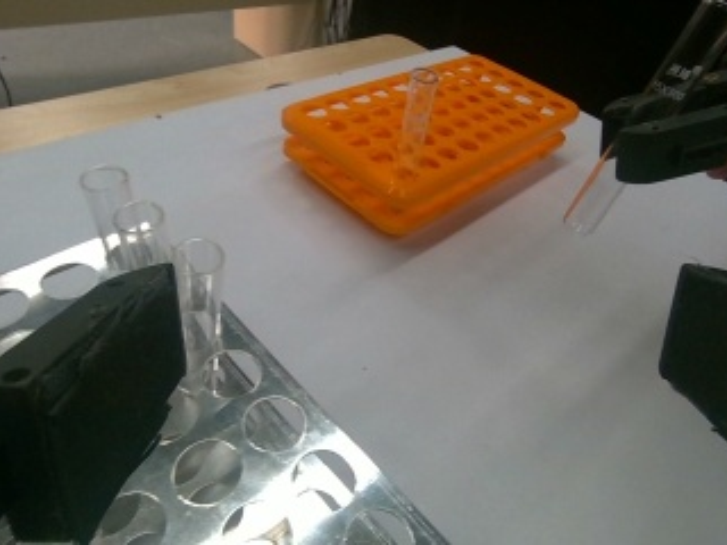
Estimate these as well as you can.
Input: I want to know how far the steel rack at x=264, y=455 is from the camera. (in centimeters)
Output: Approximately 14.6 centimetres.
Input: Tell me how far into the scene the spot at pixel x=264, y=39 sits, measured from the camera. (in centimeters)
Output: It's 201.5 centimetres away.
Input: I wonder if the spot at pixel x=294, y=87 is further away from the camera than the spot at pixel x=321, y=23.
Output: no
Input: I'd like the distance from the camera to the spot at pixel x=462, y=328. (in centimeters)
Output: Depth: 29.1 centimetres.
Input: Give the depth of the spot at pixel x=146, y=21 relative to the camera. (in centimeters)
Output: 218.1 centimetres or so.
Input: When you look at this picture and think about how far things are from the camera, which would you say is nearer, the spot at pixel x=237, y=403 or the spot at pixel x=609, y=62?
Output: Looks like the spot at pixel x=237, y=403.
